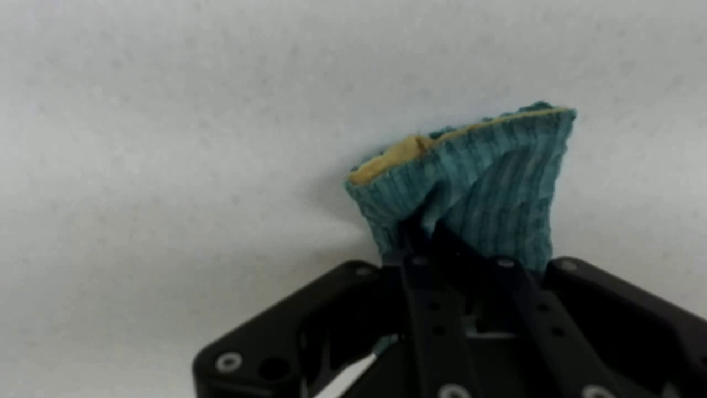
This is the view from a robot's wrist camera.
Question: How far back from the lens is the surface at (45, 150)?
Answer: approx. 15.9 cm

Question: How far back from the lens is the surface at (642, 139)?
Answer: approx. 16.2 cm

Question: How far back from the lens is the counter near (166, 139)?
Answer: approx. 15.8 cm

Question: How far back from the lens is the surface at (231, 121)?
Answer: approx. 15.6 cm

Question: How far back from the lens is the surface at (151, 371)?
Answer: approx. 21.0 cm

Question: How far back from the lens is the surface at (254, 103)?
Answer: approx. 15.3 cm

